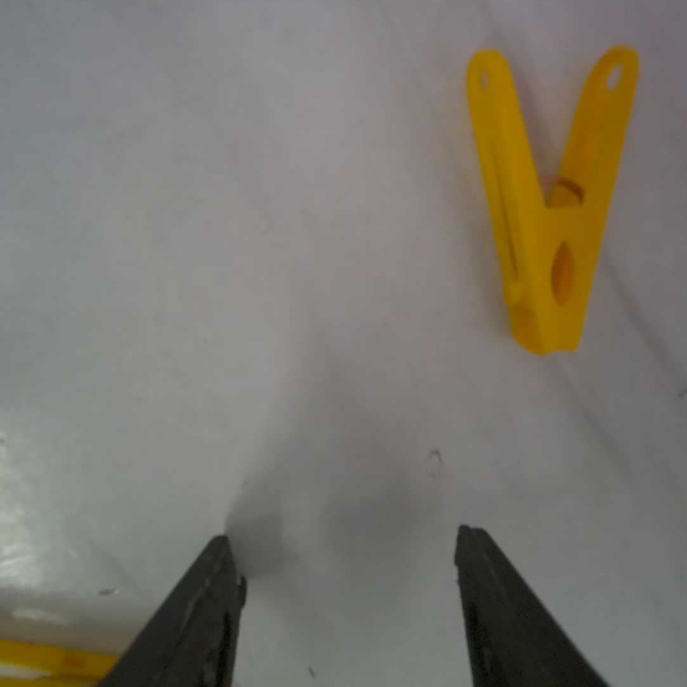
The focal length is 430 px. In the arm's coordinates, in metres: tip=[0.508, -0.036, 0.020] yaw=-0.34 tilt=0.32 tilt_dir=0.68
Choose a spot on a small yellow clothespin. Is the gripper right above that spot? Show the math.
Small yellow clothespin: pixel (549, 233)
Spot straight below the gripper: (325, 527)
Error right in the image ≈ 0.041 m
Error up in the image ≈ 0.064 m
Image right, in the arm's axes = (cos(yaw), sin(yaw)) = (cos(-0.34), sin(-0.34)) = (0.943, -0.333)
Image up, in the arm's axes = (-sin(yaw), cos(yaw)) = (0.333, 0.943)
Move = error right * image right + error up * image up = 0.041 * (0.943, -0.333) + 0.064 * (0.333, 0.943) = (0.060, 0.047) m
Target = tip + move = (0.508, -0.036) + (0.060, 0.047) = (0.568, 0.011) m
Length of the move = sqrt(0.060^2 + 0.047^2) = 0.076 m
Lined up (within 0.02 m)? 0.076 >= 0.02, so no
